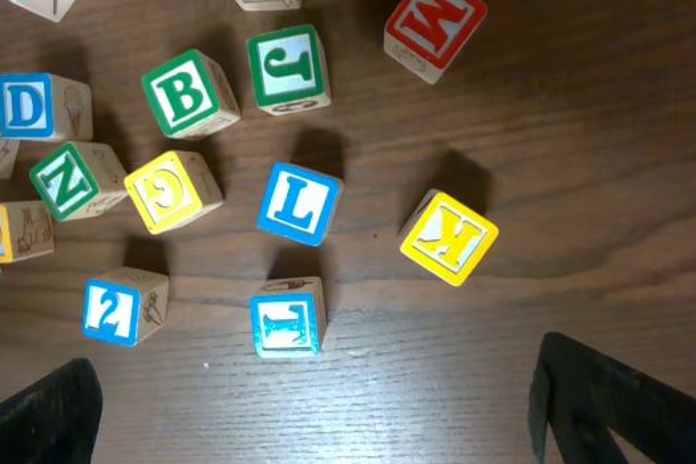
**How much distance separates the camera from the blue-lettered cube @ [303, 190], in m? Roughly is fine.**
It's about 0.19 meters away.

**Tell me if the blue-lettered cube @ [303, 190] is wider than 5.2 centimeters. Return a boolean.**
False

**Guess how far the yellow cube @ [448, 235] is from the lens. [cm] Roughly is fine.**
It's 18 centimeters away.

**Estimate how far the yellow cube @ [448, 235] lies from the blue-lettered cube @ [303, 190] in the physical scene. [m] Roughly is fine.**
Approximately 0.06 meters.

